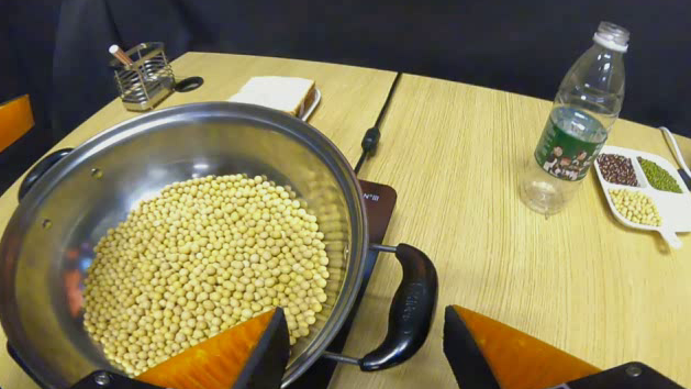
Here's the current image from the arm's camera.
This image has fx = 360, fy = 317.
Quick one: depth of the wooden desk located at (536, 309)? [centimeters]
25.3 centimetres
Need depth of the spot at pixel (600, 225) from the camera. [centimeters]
30.6 centimetres
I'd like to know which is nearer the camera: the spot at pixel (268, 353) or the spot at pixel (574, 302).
the spot at pixel (268, 353)
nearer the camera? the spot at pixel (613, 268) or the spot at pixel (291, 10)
the spot at pixel (613, 268)
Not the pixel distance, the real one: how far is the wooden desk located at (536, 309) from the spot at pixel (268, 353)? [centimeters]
23.5 centimetres
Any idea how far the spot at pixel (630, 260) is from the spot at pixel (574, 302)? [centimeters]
9.4 centimetres
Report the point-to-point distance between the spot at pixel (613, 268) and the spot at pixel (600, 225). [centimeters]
5.8 centimetres
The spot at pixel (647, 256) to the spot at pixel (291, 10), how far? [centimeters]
61.4 centimetres
